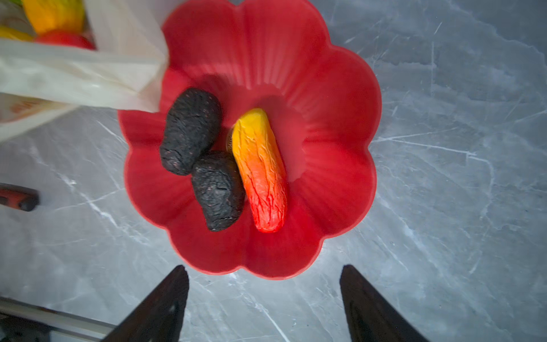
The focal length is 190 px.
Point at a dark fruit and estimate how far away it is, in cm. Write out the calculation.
Pixel: (219, 191)
Edge pixels: (207, 152), (229, 225)
Apparent size = sqrt((229 - 207)^2 + (225 - 152)^2) = 76 px
True size: about 7.4 cm
Depth = focal length * true size / apparent size = 190 * 7.4 / 76 = 18.5 cm
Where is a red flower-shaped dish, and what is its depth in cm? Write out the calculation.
Pixel: (255, 51)
Edge pixels: (126, 139), (371, 139)
Apparent size = 371 - 126 = 245 px
True size: about 23.5 cm
Depth = focal length * true size / apparent size = 190 * 23.5 / 245 = 18.2 cm
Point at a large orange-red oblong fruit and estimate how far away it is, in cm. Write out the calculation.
Pixel: (255, 150)
Edge pixels: (244, 114), (280, 228)
Apparent size = sqrt((280 - 244)^2 + (228 - 114)^2) = 120 px
True size: about 11.4 cm
Depth = focal length * true size / apparent size = 190 * 11.4 / 120 = 18.1 cm
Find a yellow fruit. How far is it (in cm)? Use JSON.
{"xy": [50, 14], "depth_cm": 20.4}
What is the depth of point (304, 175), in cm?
22.3
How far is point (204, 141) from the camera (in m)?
0.193
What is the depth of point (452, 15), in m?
0.192
